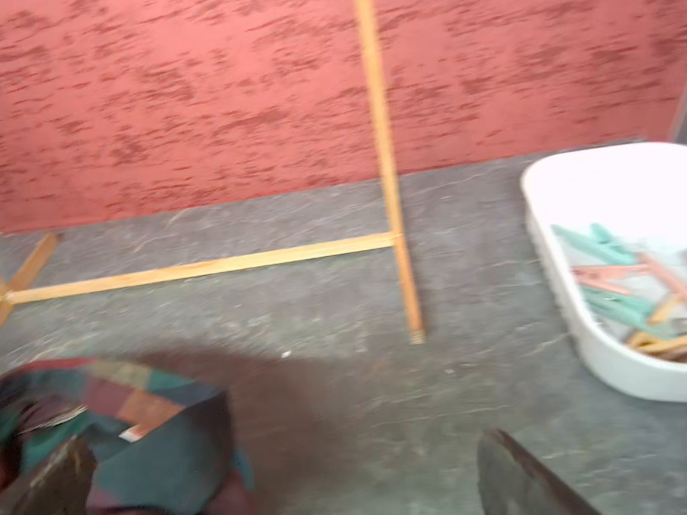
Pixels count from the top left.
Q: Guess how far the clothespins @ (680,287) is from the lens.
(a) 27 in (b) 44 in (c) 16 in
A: c
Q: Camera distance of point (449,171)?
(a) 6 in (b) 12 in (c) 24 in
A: c
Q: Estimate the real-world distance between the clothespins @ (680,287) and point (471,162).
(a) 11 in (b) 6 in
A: a
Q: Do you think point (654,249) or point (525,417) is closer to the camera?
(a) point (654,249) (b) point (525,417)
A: b
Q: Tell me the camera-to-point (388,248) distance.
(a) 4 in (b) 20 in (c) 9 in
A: b
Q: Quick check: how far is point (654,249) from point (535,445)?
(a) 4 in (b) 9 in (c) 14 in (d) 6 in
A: b
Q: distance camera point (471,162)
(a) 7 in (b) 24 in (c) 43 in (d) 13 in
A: b
